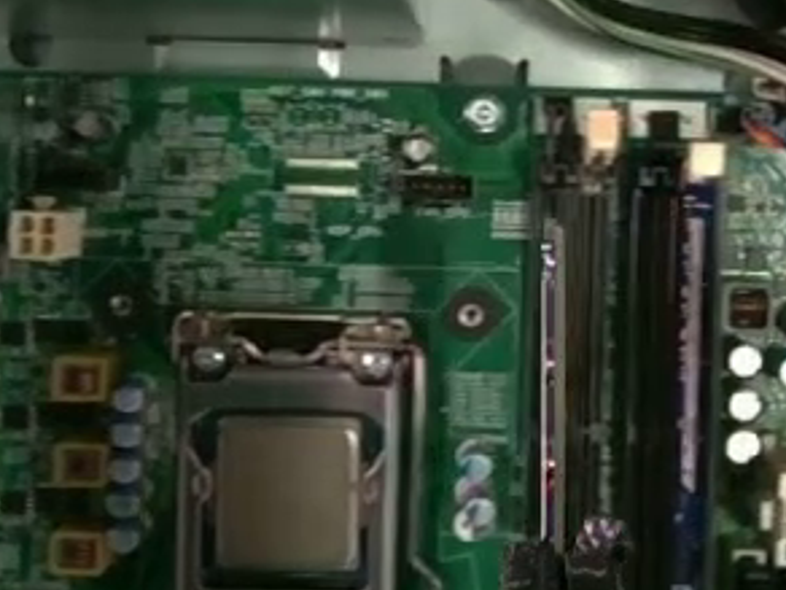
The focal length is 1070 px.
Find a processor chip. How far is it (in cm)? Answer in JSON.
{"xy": [286, 515], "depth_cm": 22.3}
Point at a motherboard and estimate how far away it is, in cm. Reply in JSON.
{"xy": [160, 389], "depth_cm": 22.7}
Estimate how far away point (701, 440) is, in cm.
21.8
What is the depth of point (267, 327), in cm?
22.7
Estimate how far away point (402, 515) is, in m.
0.225
